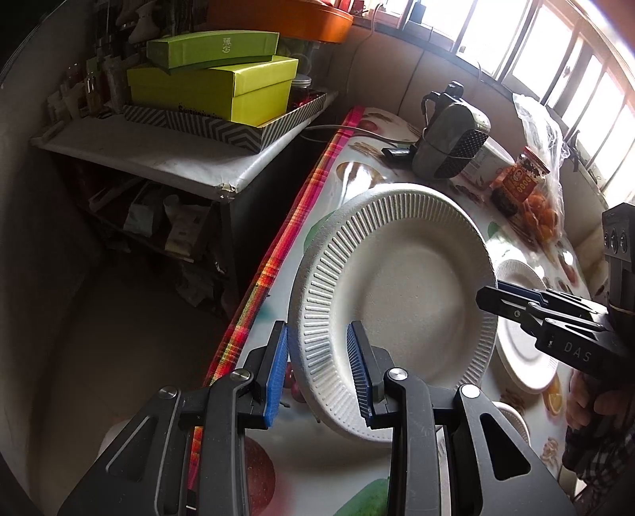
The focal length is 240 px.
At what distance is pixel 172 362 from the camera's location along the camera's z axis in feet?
2.090

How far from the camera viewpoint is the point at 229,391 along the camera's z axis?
0.068 meters

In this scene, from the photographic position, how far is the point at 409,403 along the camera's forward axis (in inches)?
2.41

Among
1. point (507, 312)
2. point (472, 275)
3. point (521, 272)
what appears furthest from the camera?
point (521, 272)

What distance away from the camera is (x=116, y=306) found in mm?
666

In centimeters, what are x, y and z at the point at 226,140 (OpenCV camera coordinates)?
(-11.6, -16.4, 27.2)

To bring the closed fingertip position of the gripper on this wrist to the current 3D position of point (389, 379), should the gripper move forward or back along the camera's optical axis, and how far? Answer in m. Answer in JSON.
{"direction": "back", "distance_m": 0.057}

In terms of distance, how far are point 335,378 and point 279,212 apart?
1.375ft

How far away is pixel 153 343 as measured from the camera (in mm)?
648

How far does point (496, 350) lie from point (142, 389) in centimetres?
88.2

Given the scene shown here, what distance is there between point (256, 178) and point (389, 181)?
17.8 centimetres

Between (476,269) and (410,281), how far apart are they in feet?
0.198

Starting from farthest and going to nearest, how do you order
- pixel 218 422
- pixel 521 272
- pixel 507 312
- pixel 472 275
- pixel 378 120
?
pixel 378 120, pixel 521 272, pixel 472 275, pixel 507 312, pixel 218 422

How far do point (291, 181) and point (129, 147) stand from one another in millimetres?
311

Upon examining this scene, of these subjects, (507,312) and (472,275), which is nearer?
(507,312)

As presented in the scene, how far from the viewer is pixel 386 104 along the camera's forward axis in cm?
49.4

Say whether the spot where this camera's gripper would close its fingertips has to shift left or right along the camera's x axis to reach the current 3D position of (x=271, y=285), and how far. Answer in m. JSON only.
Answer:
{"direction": "left", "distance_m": 0.033}

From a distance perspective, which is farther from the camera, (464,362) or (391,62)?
(391,62)

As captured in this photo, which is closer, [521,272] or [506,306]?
[506,306]

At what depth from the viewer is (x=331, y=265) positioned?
0.123 m

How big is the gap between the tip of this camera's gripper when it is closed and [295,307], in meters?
0.025

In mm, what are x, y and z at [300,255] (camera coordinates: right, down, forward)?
(-13, -9, 199)

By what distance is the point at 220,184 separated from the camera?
23.1 cm

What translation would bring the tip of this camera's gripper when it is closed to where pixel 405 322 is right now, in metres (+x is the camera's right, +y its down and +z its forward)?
(0.056, 0.001, 0.012)

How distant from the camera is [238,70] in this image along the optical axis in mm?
198

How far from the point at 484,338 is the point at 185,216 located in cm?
52.3

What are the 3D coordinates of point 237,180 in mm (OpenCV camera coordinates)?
(-84, -92, 241)
